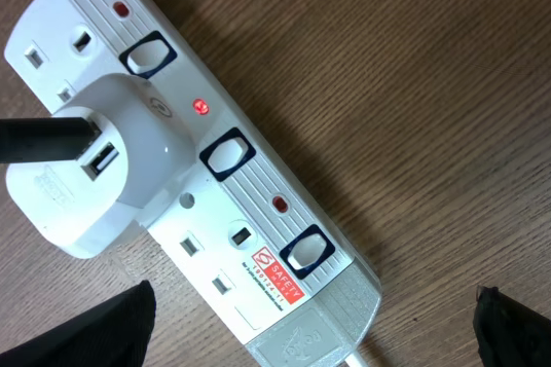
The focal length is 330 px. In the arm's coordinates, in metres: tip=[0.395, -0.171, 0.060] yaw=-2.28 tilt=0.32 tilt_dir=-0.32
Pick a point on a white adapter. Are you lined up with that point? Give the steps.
White adapter: at (87, 173)
Spot straight below the gripper: (330, 247)
Gap right in the picture: about -0.080 m
Gap up in the picture: about 0.035 m
Picture right, in the arm's axes = (cos(yaw), sin(yaw)) = (cos(-2.28), sin(-2.28)) = (-0.651, -0.759)
Picture up, in the arm's axes = (-sin(yaw), cos(yaw)) = (0.759, -0.651)
Move = gap right * picture right + gap up * picture up = -0.080 * (-0.651, -0.759) + 0.035 * (0.759, -0.651) = (0.079, 0.038) m
New position = tip + move = (0.395, -0.171) + (0.079, 0.038) = (0.474, -0.133) m
Distance to move = sqrt(0.079^2 + 0.038^2) = 0.088 m
Lined up (within 0.02 m)? 0.088 >= 0.02, so no
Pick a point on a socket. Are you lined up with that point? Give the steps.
Socket: at (247, 244)
Spot straight below the gripper: (330, 247)
Gap right in the picture: about -0.035 m
Gap up in the picture: about 0.001 m
Picture right, in the arm's axes = (cos(yaw), sin(yaw)) = (cos(-2.28), sin(-2.28)) = (-0.651, -0.759)
Picture up, in the arm's axes = (-sin(yaw), cos(yaw)) = (0.759, -0.651)
Move = gap right * picture right + gap up * picture up = -0.035 * (-0.651, -0.759) + 0.001 * (0.759, -0.651) = (0.024, 0.026) m
New position = tip + move = (0.395, -0.171) + (0.024, 0.026) = (0.419, -0.145) m
Distance to move = sqrt(0.024^2 + 0.026^2) = 0.035 m
Lined up (within 0.02 m)? 0.035 >= 0.02, so no
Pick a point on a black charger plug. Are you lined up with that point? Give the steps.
Black charger plug: at (36, 141)
Spot straight below the gripper: (330, 247)
Gap right in the picture: about -0.077 m
Gap up in the picture: about 0.046 m
Picture right, in the arm's axes = (cos(yaw), sin(yaw)) = (cos(-2.28), sin(-2.28)) = (-0.651, -0.759)
Picture up, in the arm's axes = (-sin(yaw), cos(yaw)) = (0.759, -0.651)
Move = gap right * picture right + gap up * picture up = -0.077 * (-0.651, -0.759) + 0.046 * (0.759, -0.651) = (0.085, 0.028) m
New position = tip + move = (0.395, -0.171) + (0.085, 0.028) = (0.480, -0.143) m
Distance to move = sqrt(0.085^2 + 0.028^2) = 0.089 m
Lined up (within 0.02 m)? 0.089 >= 0.02, so no
